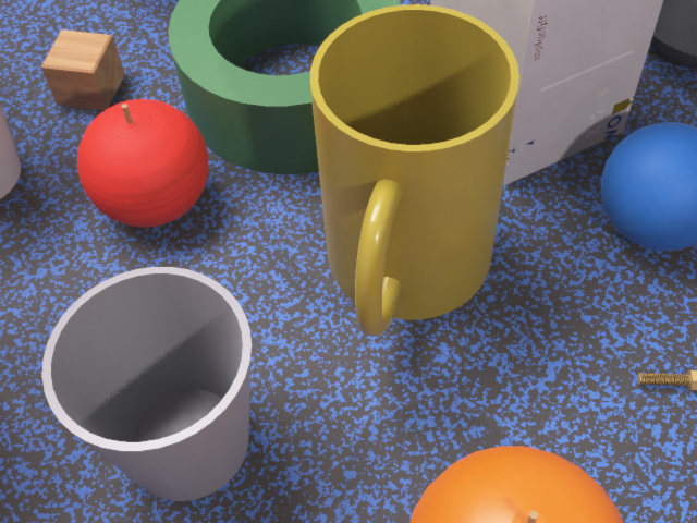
I need to know which of the point at (161, 85) and the mug @ (431, 186) is farther from the camera. Answer: As for the point at (161, 85) and the mug @ (431, 186), the farther away is the point at (161, 85).
When you look at this picture and think about how far things are from the camera, which would you say is nearer, the block @ (83, 70) or the ball @ (653, 186)? Answer: Comparing the block @ (83, 70) and the ball @ (653, 186), the smaller distance from the camera belongs to the ball.
Could you estimate how far the point at (657, 218) is from the camera? Answer: Seen from the camera, the point at (657, 218) lies at a depth of 37.9cm.
The point at (657, 218) from the ball @ (653, 186), distance? Answer: The distance of the point at (657, 218) from the ball @ (653, 186) is about 1.4cm.
what is the distance from camera to the point at (62, 64) minus the distance to the point at (445, 55) Answer: The camera's distance to the point at (62, 64) is greater than its distance to the point at (445, 55) by 9.6cm.
How far from the camera would you say the point at (373, 455) is? Answer: From where the picture was taken, the point at (373, 455) is about 36.3cm away.
